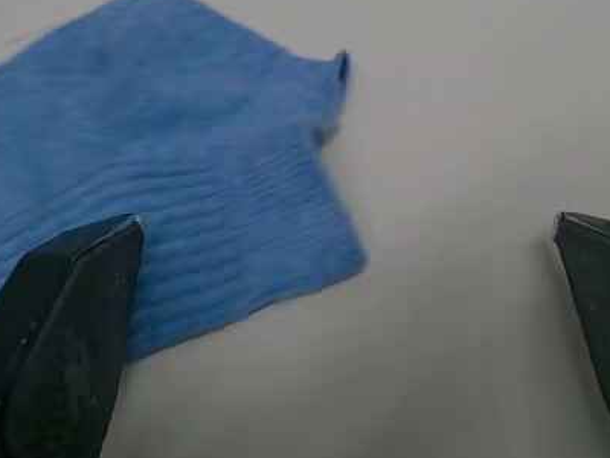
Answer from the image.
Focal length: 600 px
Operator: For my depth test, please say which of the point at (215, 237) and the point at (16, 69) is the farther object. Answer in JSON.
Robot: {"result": "point at (16, 69)"}
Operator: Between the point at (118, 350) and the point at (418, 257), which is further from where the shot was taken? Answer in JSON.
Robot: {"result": "point at (418, 257)"}
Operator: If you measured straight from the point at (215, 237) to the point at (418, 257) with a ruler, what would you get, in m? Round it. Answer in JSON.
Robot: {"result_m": 0.04}
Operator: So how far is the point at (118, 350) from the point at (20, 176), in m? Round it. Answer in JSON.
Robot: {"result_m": 0.06}
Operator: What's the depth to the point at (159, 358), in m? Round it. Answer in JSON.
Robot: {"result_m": 0.11}
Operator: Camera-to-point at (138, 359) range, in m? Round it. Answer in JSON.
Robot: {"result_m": 0.11}
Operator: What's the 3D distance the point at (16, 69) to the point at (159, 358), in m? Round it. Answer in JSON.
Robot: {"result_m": 0.10}
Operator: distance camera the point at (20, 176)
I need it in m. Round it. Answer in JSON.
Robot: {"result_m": 0.13}
